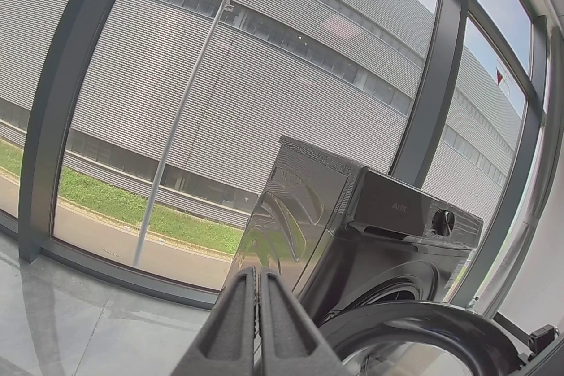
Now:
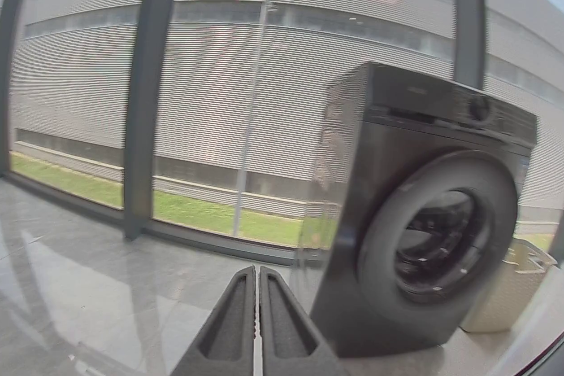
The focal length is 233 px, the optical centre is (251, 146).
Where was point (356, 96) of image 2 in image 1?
[329, 193]
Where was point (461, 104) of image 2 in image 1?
[429, 219]
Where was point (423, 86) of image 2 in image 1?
[406, 202]
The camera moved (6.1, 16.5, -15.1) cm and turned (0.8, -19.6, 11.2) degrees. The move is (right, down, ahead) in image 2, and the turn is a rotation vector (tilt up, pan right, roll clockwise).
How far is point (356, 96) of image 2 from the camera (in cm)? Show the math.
Same point in image 1: (329, 193)
Lens distortion: too large to triangulate
Depth: about 47.8 cm
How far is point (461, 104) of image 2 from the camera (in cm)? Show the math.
Same point in image 1: (429, 219)
Lens distortion: too large to triangulate
Depth: about 40.5 cm
